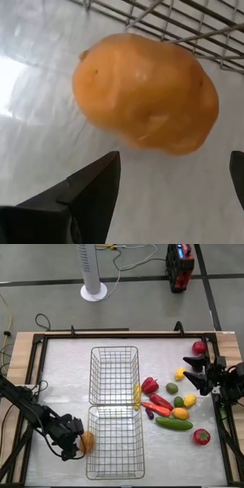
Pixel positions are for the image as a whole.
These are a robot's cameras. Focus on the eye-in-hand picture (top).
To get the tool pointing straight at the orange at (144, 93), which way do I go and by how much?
Left 1.5 cm, then up 3.3 cm.
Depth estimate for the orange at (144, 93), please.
Approx. 10.5 cm.
